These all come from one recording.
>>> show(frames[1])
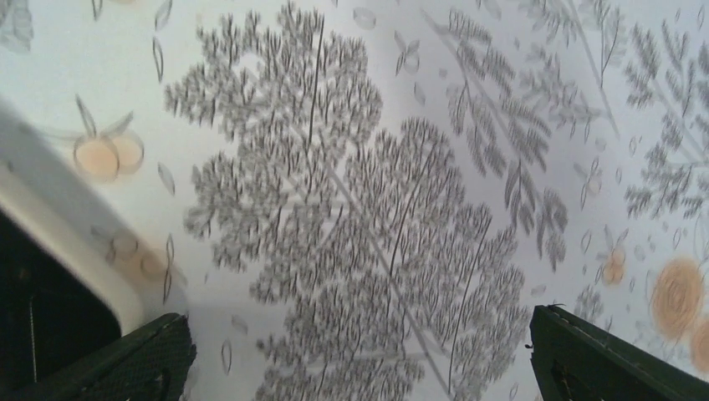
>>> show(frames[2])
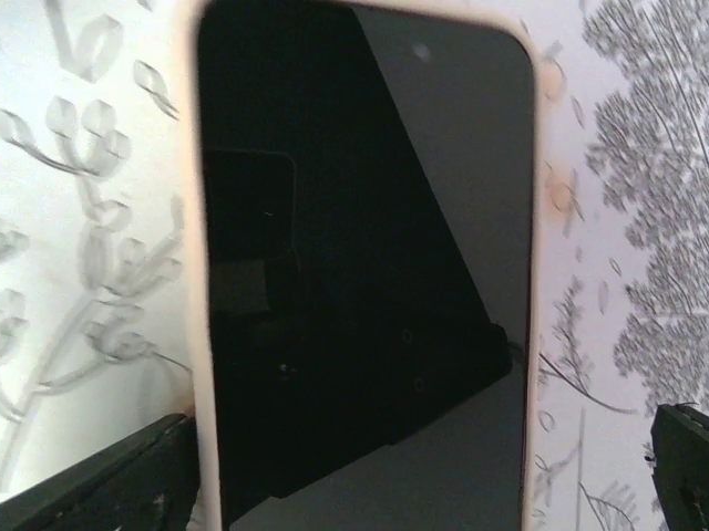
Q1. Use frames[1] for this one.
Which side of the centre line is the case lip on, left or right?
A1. left

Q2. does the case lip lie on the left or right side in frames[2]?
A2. left

